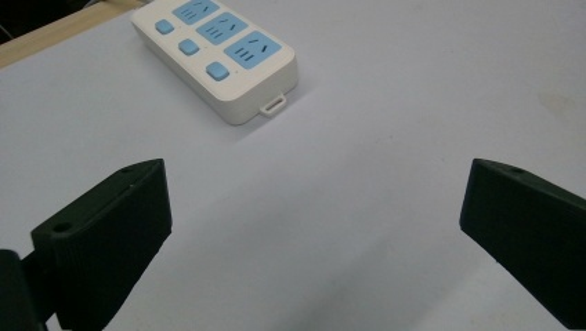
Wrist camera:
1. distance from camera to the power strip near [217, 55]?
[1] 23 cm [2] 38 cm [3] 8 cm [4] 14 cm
1
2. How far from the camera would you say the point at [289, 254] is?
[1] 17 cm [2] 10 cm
1
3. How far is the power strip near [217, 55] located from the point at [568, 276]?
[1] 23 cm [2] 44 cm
1
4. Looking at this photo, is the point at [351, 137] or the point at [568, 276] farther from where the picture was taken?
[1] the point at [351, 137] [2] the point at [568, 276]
1
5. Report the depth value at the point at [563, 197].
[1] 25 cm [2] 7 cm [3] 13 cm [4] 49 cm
2
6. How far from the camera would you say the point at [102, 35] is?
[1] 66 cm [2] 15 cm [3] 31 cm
3
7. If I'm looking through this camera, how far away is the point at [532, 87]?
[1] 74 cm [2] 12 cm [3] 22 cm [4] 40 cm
3
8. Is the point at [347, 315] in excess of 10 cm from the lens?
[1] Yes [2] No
1
